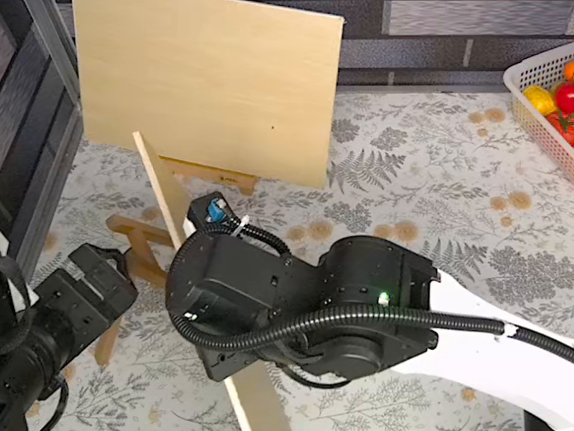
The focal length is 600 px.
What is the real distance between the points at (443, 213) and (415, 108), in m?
0.251
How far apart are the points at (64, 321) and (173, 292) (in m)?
0.138
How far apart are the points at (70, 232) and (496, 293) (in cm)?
72.0
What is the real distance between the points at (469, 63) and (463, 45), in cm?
4.7
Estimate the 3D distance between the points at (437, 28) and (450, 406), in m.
0.679
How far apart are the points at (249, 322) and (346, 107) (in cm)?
83.3
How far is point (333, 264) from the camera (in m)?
0.415
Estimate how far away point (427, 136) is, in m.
1.160
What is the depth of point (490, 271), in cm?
97.2
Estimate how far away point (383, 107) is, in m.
1.215
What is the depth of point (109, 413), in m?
0.836
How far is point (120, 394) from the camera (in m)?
0.855
